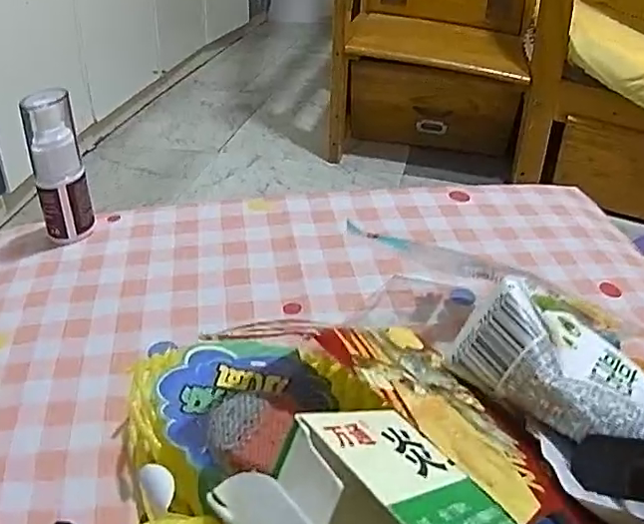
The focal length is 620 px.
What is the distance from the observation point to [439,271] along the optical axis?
1.168 ft

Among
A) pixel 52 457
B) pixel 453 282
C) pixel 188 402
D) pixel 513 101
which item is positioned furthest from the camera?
pixel 513 101

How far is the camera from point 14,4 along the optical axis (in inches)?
43.13

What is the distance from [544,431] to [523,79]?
3.998ft

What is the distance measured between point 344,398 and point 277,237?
0.228m

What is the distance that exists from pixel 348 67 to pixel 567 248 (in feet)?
3.538

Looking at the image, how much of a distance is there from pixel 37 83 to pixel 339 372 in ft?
4.338

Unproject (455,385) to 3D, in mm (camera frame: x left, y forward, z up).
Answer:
(-42, 188, -38)

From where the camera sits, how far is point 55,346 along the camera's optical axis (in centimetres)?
29.5

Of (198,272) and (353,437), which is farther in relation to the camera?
(198,272)

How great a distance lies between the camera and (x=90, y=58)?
1.419 meters

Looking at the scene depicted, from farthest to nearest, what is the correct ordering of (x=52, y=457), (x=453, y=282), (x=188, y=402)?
(x=453, y=282), (x=52, y=457), (x=188, y=402)

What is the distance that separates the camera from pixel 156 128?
1.630 m

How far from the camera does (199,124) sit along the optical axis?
1.643 m

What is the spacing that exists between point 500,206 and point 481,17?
1.258 metres

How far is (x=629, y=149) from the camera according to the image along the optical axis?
1224 millimetres

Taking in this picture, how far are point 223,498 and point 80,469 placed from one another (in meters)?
0.167

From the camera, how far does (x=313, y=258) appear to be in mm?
363

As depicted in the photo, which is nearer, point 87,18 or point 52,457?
point 52,457

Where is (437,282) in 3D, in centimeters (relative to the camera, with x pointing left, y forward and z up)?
(-6.5, 34.5, -1.1)

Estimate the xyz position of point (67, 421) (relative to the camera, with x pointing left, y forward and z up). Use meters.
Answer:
(0.115, 0.254, -0.069)

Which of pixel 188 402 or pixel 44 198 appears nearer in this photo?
pixel 188 402

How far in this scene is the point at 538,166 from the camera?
1320 mm
